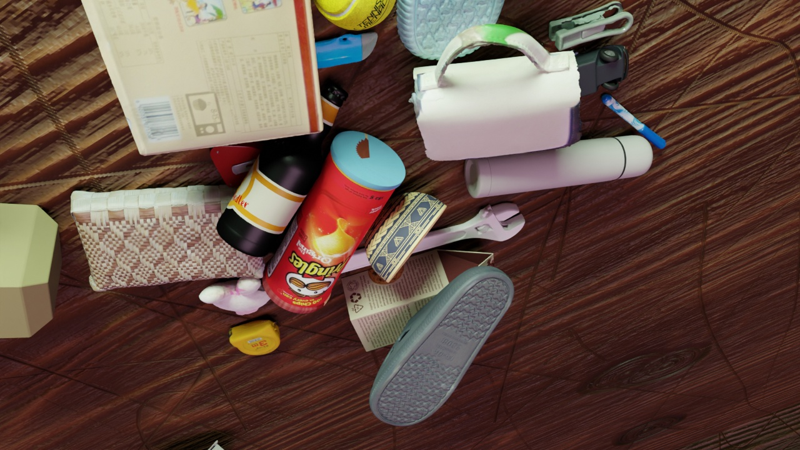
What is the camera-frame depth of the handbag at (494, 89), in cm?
51.0
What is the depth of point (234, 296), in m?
0.708
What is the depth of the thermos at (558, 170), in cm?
67.5
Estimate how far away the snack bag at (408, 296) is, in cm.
80.4
